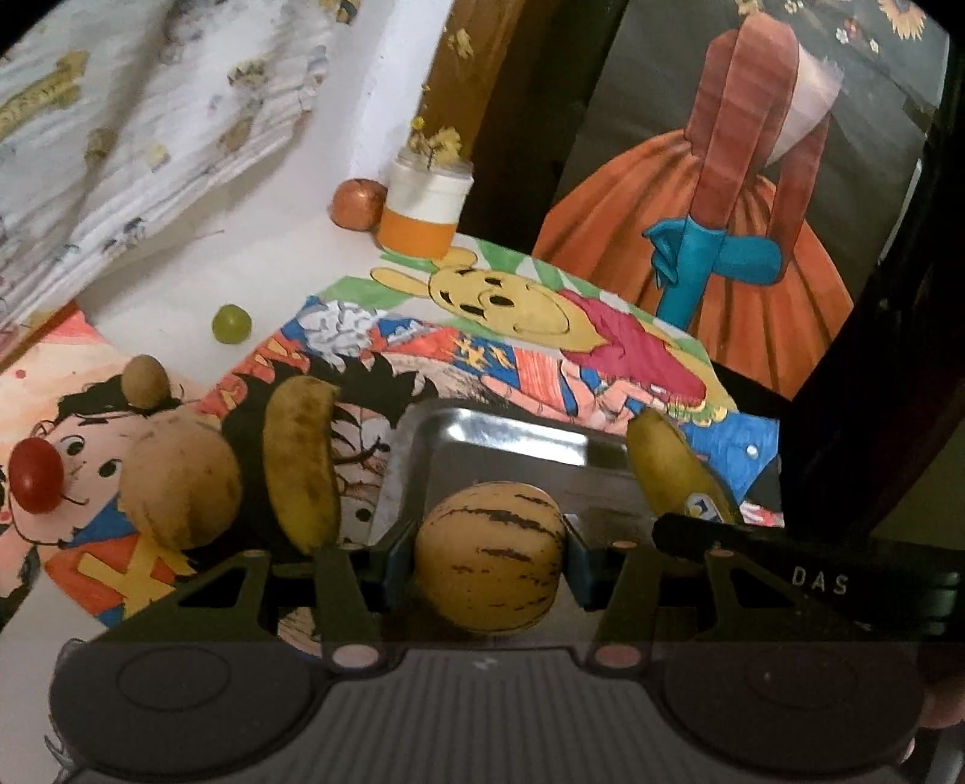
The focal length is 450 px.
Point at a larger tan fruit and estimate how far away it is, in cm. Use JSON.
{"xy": [490, 546], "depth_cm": 11.9}
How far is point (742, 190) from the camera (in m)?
0.581
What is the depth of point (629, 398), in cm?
30.6
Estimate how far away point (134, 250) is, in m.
0.226
